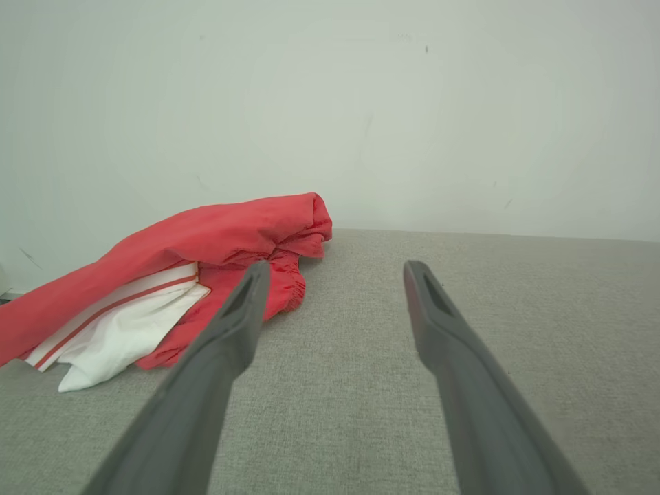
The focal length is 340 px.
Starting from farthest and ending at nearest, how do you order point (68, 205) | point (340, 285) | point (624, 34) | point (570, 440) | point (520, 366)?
point (68, 205), point (624, 34), point (340, 285), point (520, 366), point (570, 440)

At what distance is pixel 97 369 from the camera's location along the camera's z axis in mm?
238

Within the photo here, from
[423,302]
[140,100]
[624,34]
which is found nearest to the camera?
[423,302]

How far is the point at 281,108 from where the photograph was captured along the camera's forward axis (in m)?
0.592

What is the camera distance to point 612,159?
0.571 meters

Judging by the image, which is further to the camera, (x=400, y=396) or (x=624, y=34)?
(x=624, y=34)

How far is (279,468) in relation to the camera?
0.627ft

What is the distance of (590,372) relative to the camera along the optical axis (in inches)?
9.38

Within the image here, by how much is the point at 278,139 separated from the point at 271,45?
14.8 cm

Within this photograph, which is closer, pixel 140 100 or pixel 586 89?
pixel 586 89

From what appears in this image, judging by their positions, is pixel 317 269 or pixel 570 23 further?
pixel 570 23

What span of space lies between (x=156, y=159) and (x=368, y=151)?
1.342 ft

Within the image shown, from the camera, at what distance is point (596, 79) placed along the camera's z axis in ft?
1.717

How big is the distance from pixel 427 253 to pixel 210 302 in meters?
0.260

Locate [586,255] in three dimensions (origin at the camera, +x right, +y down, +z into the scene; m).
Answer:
(0.323, 0.010, 0.407)

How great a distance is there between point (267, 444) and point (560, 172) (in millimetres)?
648

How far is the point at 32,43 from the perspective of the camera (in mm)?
587

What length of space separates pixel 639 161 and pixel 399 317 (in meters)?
0.596

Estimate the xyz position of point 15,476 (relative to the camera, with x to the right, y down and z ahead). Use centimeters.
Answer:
(-19.5, 14.2, 18.8)

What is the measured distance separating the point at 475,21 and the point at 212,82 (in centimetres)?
43.8

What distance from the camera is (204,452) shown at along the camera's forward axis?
6.3 centimetres

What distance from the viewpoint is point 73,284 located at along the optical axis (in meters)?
0.251

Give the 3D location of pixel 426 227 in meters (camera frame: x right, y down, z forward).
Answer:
(0.191, -0.038, 0.655)
